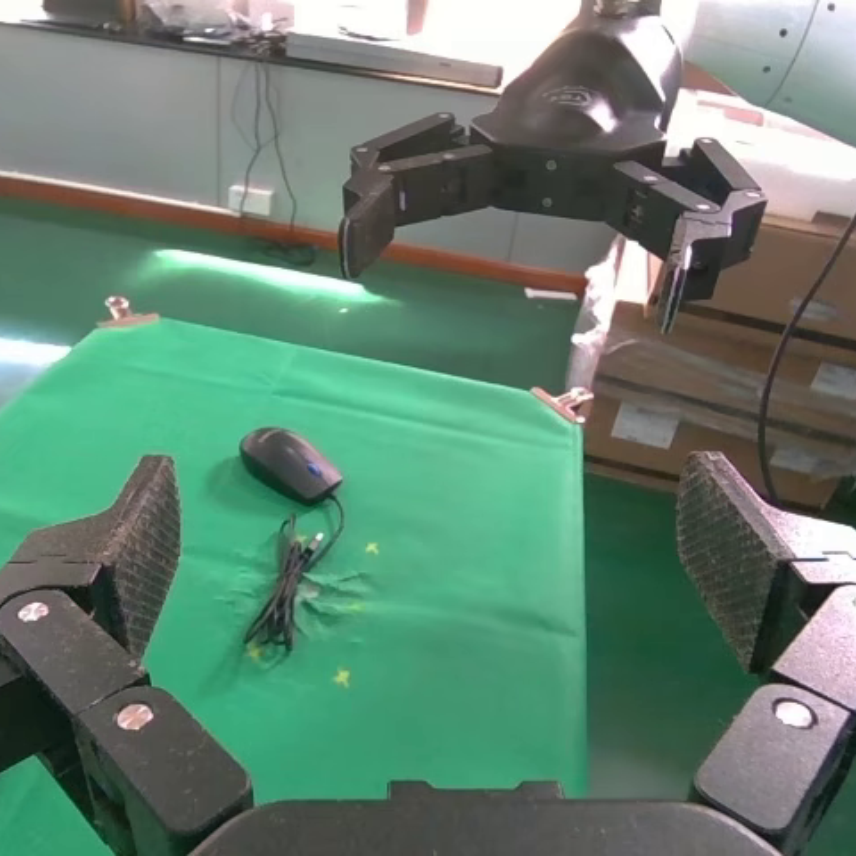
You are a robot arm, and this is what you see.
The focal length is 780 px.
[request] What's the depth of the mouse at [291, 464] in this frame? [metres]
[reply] I'd say 0.713 metres.
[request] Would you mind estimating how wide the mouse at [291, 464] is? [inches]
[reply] I'd say 2.2 inches.
